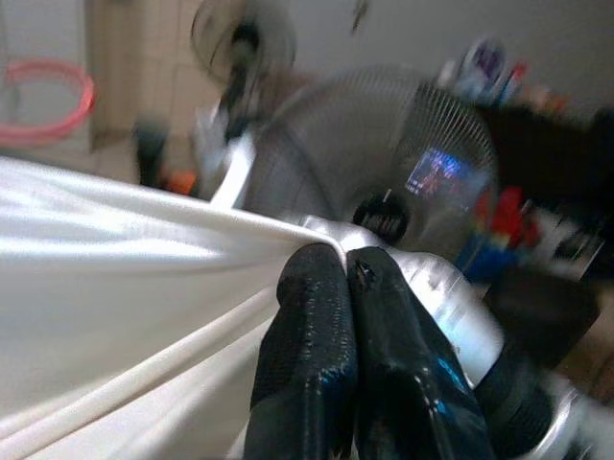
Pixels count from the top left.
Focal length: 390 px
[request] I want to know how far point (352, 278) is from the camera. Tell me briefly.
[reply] Depth: 81 millimetres.
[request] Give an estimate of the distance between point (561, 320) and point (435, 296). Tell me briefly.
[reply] approx 935 millimetres
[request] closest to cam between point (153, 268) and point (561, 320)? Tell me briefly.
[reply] Point (153, 268).
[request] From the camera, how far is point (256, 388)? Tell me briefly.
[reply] Approximately 62 millimetres.
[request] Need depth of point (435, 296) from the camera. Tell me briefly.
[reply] Looks like 177 millimetres.
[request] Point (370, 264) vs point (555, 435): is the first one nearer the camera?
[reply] Yes
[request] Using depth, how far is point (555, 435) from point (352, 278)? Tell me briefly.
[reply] That's roughly 199 millimetres.
